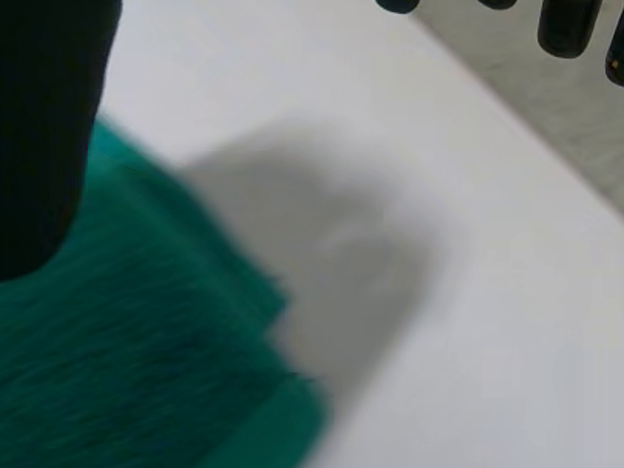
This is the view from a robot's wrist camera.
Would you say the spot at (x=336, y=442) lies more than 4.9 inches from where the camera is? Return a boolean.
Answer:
True
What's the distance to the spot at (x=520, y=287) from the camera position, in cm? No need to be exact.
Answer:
About 29 centimetres.
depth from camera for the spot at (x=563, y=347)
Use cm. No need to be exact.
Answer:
About 28 centimetres.
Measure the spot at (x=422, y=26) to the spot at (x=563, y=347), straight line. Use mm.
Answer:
About 328 millimetres.
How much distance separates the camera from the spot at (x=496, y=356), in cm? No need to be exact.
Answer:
About 24 centimetres.
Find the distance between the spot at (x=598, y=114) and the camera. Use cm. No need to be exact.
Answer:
About 49 centimetres.
